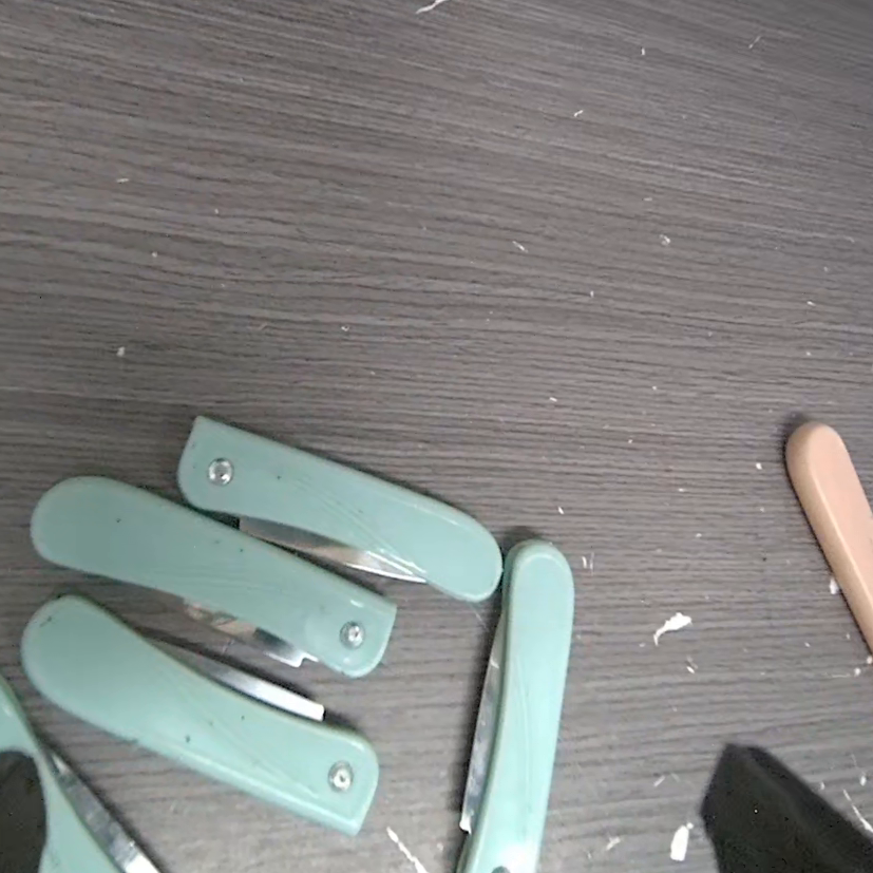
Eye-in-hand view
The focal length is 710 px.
1. Determine the length of the slim mint-green fruit knife at (137, 686). Measure in inches.
3.8 in.
2. From this vantage point, how far off is the slim mint-green fruit knife at (137, 686), in inches?
6.8 in.
